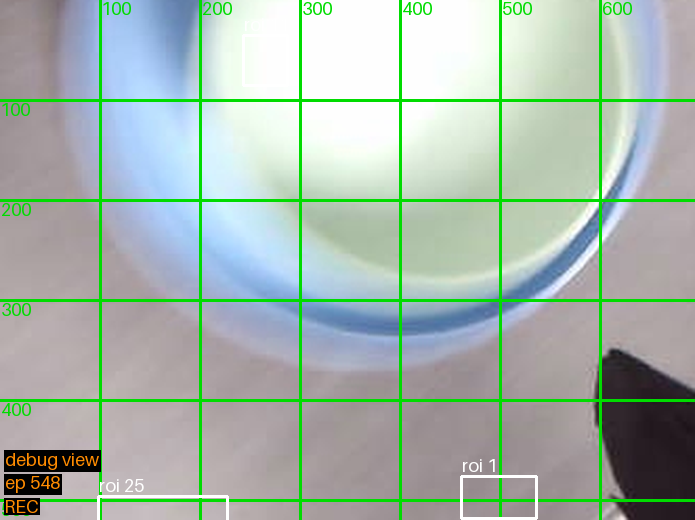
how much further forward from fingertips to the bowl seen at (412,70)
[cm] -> Still 23.5 cm.
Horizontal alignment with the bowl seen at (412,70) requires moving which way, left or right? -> Confirmed: right.
